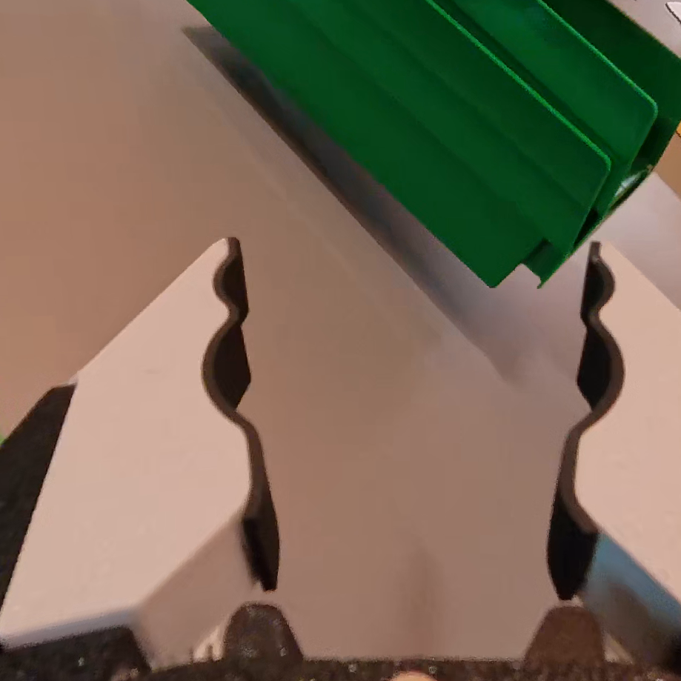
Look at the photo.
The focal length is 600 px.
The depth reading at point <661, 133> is 12 in.
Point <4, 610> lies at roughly 3 in from the camera.
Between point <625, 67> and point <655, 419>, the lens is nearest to point <655, 419>.
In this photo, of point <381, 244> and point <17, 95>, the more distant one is point <381, 244>.
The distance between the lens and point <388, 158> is 13 in.
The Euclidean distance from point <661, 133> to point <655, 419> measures 12 in.
